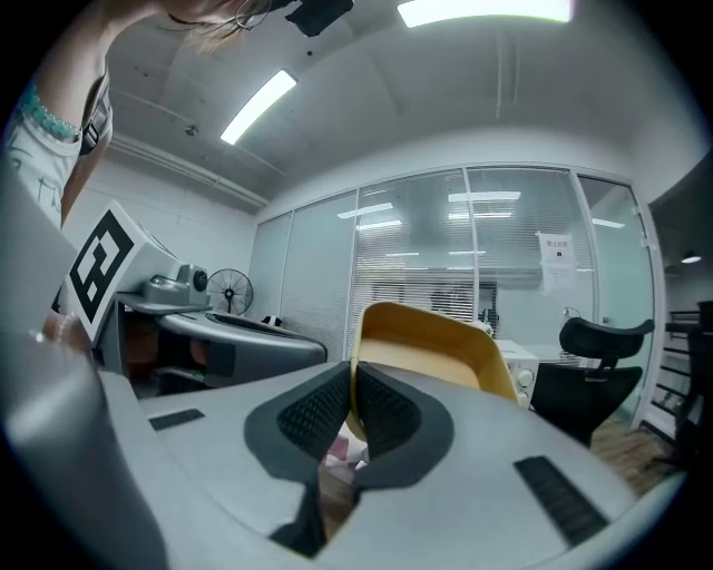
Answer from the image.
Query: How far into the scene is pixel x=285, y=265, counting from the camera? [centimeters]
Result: Depth: 214.8 centimeters.
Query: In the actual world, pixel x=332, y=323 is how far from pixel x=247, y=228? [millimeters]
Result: approx 2510 millimeters
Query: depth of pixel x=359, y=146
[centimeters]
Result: About 181.1 centimeters.
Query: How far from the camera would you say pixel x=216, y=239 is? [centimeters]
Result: 227.2 centimeters from the camera.
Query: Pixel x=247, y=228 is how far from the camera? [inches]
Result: I'd estimate 107.0 inches.
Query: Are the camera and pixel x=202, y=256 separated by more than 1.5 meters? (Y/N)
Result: Y
